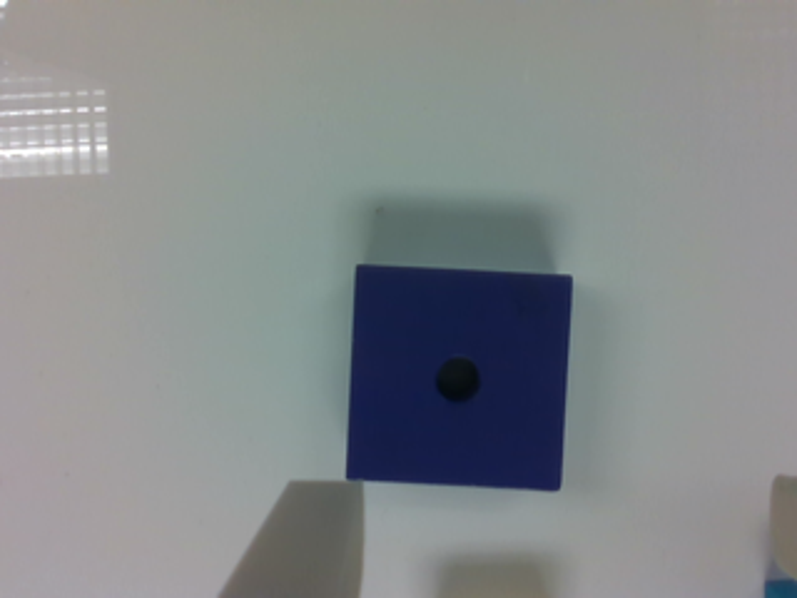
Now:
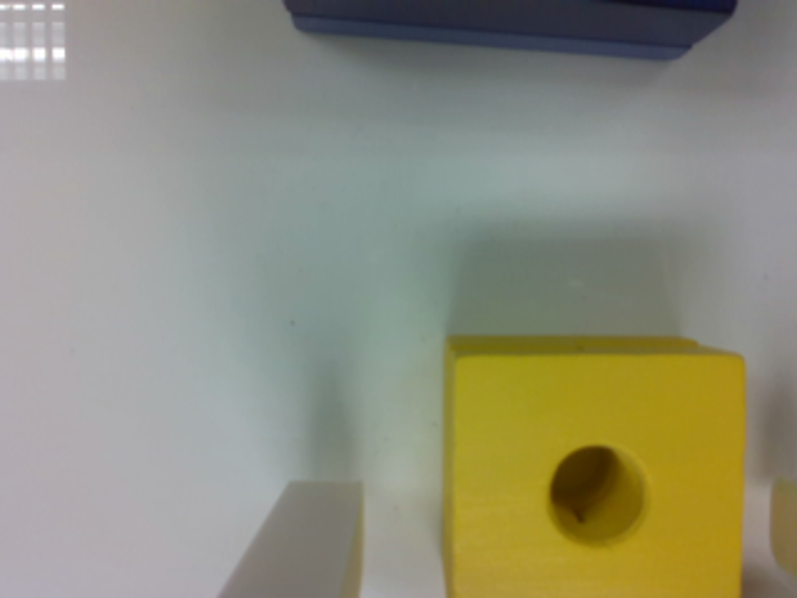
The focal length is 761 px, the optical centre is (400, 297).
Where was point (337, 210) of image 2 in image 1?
[375, 552]
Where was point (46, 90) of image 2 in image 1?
[226, 497]
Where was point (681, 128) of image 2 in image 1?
[551, 507]
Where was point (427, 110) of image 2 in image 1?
[420, 501]
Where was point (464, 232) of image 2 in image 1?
[441, 562]
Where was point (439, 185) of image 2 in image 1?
[427, 538]
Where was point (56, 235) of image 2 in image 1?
[232, 570]
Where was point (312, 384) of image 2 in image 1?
out of view
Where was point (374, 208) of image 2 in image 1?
[394, 551]
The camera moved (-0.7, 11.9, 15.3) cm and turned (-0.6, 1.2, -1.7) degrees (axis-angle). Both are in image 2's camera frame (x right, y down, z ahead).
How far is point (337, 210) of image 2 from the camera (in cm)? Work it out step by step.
In image 1: (375, 552)
Lens distortion: small
With the camera's turn undone = (375, 552) rotated by (0.6, -1.2, 1.7) degrees = (352, 542)
Disparity in y = 542 − 210 = 332 px
Pixels from centre = 542 − 297 = 245 px
Depth = (focal length × move down − pixels from centre × move ahead) ÷ disparity = (761 × 11.9 − 245 × 15.3) ÷ 332 = (9055.9 − 3748.5) ÷ 332 = 5307.4 ÷ 332 = 16.0 cm
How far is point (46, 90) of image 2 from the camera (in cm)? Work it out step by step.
In image 1: (226, 497)
Lens distortion: small
With the camera's turn undone = (226, 497) rotated by (0.6, -1.2, 1.7) degrees = (204, 484)
Disparity in y = 484 − 90 = 394 px
Pixels from centre = 484 − 297 = 187 px
Depth = (focal length × move down − pixels from centre × move ahead) ÷ disparity = (761 × 11.9 − 187 × 15.3) ÷ 394 = (9055.9 − 2861.1) ÷ 394 = 6194.8 ÷ 394 = 15.7 cm
